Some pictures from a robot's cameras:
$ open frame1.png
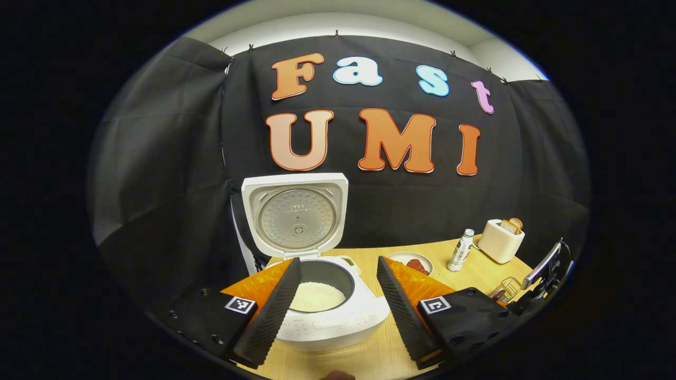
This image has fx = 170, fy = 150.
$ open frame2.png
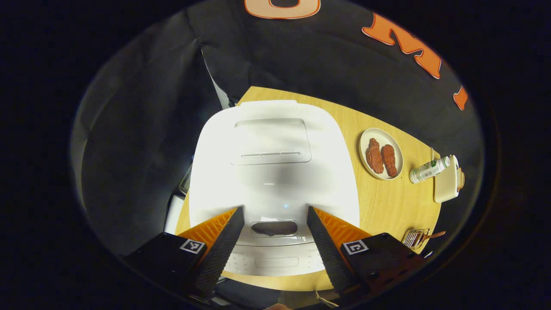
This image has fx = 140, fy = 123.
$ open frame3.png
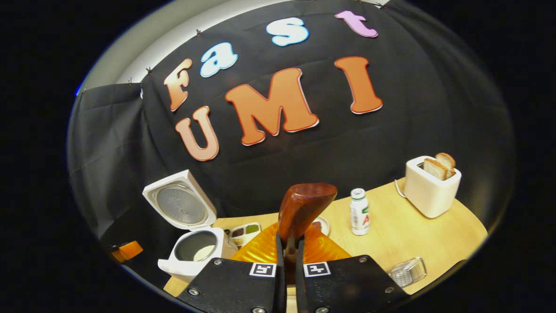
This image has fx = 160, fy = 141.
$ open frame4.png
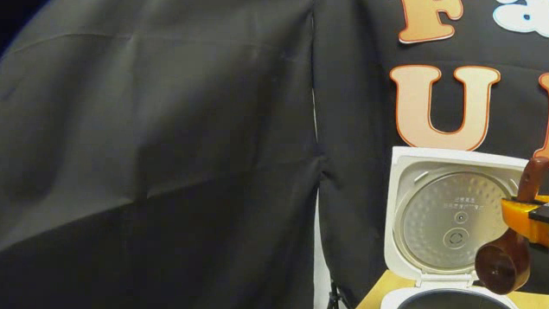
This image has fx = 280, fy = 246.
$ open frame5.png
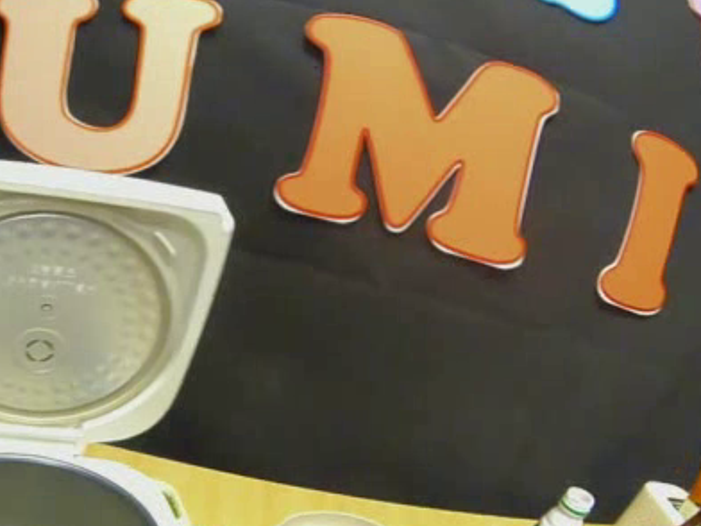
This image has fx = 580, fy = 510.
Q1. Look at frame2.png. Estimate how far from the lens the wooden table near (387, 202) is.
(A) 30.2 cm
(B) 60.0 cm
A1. (A)

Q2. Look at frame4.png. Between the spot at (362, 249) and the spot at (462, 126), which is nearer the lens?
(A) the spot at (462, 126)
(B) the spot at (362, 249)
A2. (A)

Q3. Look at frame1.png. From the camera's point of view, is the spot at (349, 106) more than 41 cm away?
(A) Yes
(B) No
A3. (A)

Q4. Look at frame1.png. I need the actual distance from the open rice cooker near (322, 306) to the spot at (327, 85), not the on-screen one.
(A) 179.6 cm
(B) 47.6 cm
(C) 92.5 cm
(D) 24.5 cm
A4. (C)

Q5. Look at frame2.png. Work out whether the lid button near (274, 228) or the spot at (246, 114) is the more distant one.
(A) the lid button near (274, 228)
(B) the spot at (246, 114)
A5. (B)

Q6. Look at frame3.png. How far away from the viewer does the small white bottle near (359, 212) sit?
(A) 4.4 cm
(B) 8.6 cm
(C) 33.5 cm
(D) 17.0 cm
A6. (C)

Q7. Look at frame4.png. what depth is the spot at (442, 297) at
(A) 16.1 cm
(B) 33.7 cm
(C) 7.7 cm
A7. (B)

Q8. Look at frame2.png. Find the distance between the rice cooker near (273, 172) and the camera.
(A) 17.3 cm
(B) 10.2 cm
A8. (A)

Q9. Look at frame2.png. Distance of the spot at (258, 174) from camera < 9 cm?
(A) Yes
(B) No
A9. (B)

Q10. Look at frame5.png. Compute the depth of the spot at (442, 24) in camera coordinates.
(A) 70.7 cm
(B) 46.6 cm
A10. (A)

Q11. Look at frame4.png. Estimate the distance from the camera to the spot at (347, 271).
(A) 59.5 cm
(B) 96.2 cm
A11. (B)

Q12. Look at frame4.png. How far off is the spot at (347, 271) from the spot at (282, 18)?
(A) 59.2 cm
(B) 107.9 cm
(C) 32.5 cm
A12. (B)

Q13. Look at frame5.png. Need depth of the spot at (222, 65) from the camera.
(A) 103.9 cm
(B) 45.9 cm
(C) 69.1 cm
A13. (C)

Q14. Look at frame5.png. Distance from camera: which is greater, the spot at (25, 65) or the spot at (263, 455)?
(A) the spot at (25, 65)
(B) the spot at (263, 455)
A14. (B)

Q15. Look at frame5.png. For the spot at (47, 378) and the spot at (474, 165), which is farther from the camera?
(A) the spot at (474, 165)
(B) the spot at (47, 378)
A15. (A)

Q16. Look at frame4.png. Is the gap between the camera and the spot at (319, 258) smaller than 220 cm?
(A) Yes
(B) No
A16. (A)

